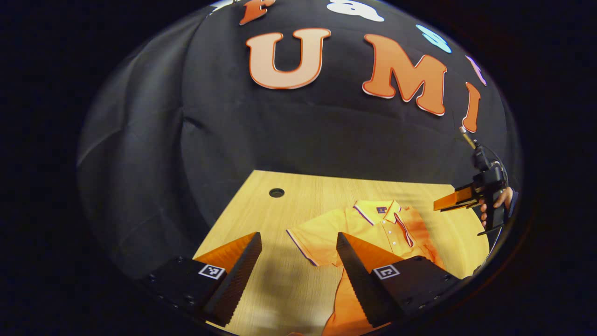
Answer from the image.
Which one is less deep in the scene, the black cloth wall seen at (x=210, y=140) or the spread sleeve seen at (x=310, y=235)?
The spread sleeve.

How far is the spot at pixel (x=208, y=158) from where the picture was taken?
548 mm.

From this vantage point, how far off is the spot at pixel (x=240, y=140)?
572 mm.

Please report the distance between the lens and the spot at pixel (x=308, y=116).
506 mm.

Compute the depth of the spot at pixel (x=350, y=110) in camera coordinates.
468 mm.

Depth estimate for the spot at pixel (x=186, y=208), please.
518 mm.

